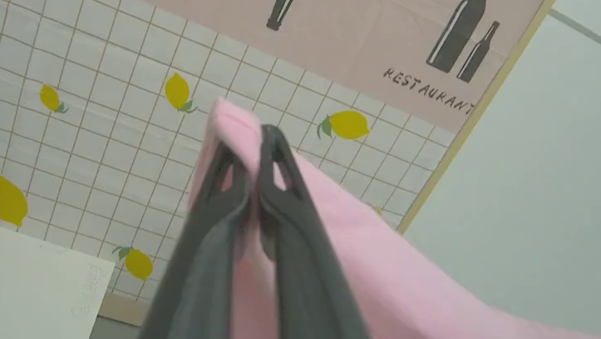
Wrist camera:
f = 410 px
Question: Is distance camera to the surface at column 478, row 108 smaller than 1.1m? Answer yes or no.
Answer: Yes

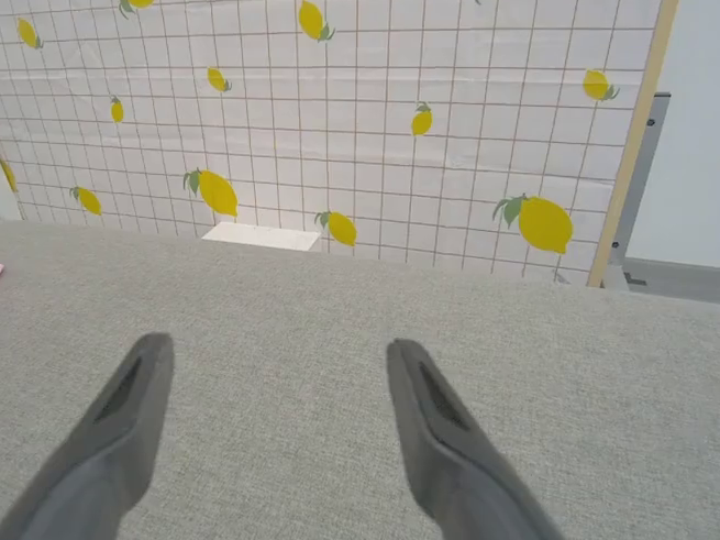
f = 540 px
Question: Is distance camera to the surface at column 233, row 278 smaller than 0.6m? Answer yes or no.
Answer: Yes

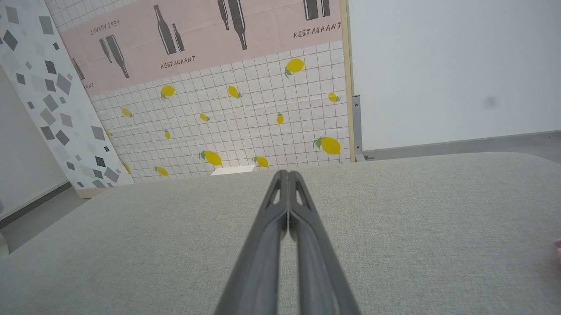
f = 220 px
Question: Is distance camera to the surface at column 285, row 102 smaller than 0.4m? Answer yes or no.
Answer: No

